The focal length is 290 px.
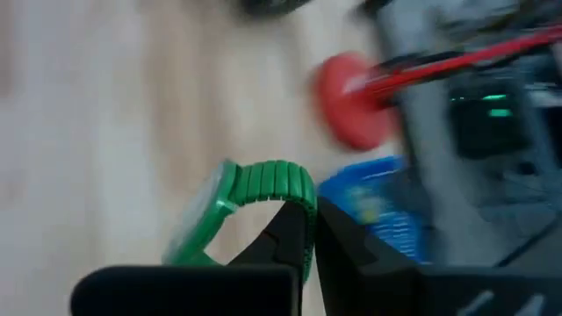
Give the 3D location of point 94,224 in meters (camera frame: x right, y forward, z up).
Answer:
(-0.138, 0.211, -0.048)

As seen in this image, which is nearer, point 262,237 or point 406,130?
point 262,237

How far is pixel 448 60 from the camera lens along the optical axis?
1.208 feet

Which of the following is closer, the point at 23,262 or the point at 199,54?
the point at 23,262

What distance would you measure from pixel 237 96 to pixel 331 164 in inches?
5.73

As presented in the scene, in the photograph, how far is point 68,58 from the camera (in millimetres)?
220

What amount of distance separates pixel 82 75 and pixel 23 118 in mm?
50

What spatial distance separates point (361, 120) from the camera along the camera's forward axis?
373mm

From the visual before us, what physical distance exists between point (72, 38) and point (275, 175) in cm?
22.9

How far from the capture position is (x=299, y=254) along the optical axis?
2.54 inches

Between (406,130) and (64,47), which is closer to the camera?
(64,47)

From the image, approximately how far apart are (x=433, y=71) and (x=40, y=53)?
41.1cm

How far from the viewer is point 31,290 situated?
0.608 ft

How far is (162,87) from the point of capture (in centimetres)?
25.8

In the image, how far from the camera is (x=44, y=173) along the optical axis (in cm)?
20.0

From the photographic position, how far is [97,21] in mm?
237

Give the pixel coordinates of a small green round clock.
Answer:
(255,206)

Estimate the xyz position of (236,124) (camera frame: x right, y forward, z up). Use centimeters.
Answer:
(-4.6, 29.6, 3.6)
